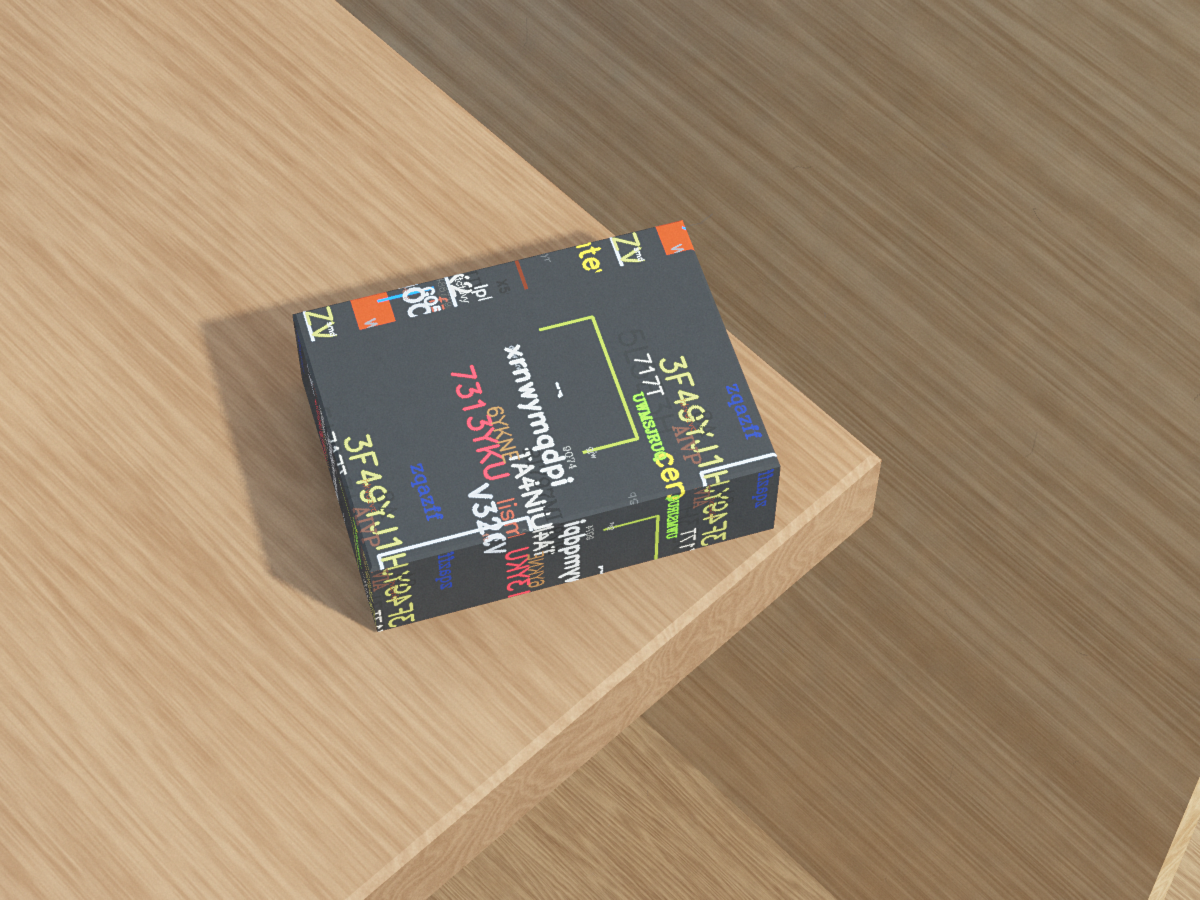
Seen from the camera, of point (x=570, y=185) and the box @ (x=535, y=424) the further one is point (x=570, y=185).
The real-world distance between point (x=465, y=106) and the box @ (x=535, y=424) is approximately 72 cm.
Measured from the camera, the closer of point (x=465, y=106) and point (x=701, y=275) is point (x=701, y=275).
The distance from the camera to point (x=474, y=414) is 64 cm.
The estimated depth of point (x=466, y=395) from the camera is 64 cm.
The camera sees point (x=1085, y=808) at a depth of 129 cm.
